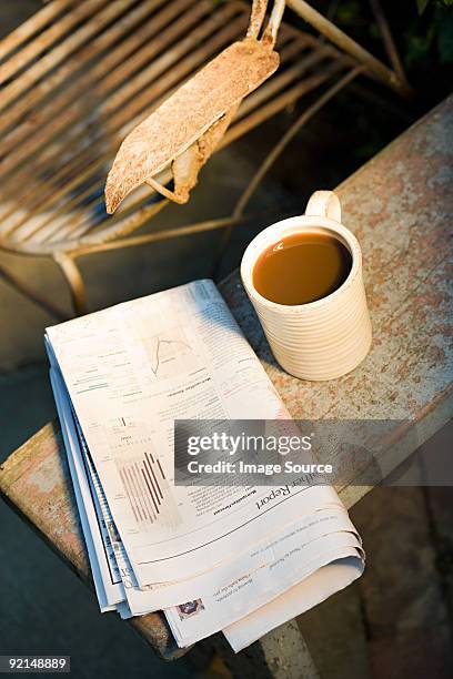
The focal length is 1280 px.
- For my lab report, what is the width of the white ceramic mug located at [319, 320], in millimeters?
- Best guess: 79mm.
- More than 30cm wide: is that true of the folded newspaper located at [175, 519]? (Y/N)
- N.
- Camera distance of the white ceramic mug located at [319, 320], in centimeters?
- Approximately 89.6cm.
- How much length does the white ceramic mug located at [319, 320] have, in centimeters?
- 13.2cm.
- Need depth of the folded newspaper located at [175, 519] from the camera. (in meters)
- 0.927m, roughly.
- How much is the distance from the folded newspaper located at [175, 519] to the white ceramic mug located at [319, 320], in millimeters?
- My estimate is 179mm.
